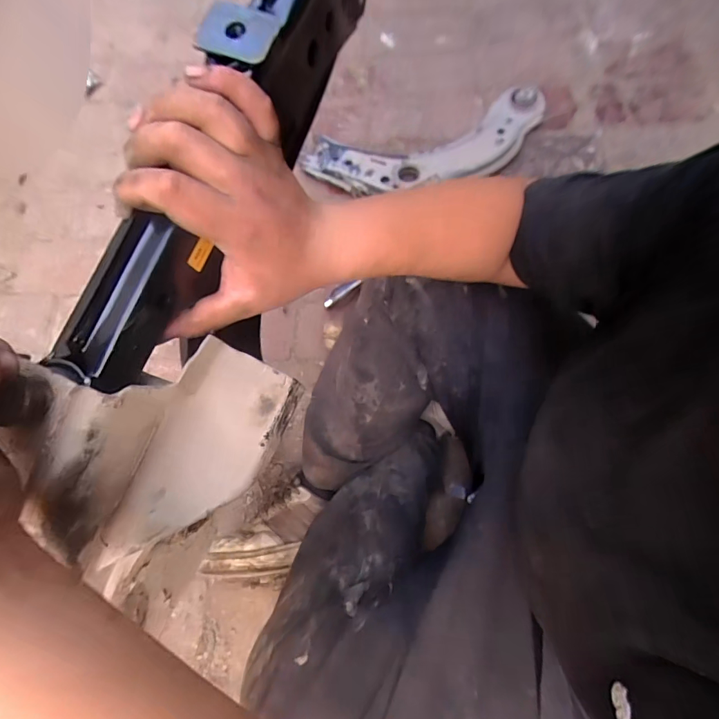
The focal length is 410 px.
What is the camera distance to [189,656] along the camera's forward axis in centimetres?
63.8

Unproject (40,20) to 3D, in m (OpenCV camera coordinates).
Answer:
(-0.698, -0.741, 0.893)

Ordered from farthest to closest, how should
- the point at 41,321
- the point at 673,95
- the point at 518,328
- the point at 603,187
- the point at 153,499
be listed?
the point at 673,95
the point at 41,321
the point at 518,328
the point at 603,187
the point at 153,499

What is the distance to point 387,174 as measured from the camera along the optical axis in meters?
0.790

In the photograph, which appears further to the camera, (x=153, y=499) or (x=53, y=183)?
(x=53, y=183)

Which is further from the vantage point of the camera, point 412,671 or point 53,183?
point 53,183

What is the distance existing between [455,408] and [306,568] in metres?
0.266

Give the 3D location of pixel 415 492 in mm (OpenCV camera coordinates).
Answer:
(76, 181, 556)

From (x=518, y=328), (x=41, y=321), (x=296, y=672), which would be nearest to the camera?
(x=296, y=672)

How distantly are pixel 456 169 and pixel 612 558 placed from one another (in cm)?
70.4

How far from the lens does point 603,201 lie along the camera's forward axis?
0.327 meters

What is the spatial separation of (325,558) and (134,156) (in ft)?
1.430

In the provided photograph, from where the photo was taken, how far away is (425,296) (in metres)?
0.462

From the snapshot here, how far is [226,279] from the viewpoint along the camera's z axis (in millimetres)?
266

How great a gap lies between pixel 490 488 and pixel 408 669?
0.614ft

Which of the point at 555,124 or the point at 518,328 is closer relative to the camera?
the point at 518,328

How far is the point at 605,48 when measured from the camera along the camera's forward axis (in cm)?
89.1

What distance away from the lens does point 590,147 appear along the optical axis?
83.1cm

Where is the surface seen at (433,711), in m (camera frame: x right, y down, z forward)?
(0.068, 0.322, 0.373)

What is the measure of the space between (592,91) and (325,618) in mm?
1042

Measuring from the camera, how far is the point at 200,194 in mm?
217

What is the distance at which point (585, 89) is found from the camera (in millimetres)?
836

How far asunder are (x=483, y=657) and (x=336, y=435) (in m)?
0.307
